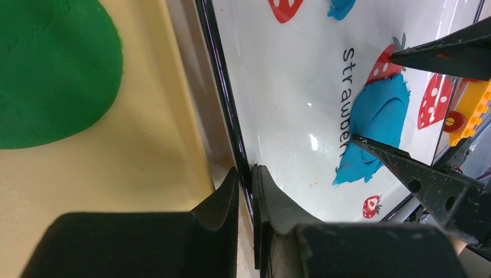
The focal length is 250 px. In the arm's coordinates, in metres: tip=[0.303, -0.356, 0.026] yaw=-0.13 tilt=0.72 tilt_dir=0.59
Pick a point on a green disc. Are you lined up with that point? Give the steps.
Green disc: at (52, 69)
Going straight down, the gripper lands at: (249, 171)
Error right in the image ≈ -0.079 m
Error up in the image ≈ 0.065 m
Image right, in the arm's axes = (cos(yaw), sin(yaw)) = (cos(-0.13), sin(-0.13)) = (0.992, -0.130)
Image up, in the arm's axes = (-sin(yaw), cos(yaw)) = (0.130, 0.992)
Move = error right * image right + error up * image up = -0.079 * (0.992, -0.130) + 0.065 * (0.130, 0.992) = (-0.070, 0.075) m
Goal = tip + move = (0.303, -0.356) + (-0.070, 0.075) = (0.233, -0.281) m
Length of the move = sqrt((-0.070)^2 + 0.075^2) = 0.103 m
Lined up (within 0.02 m)? 0.103 >= 0.02, so no
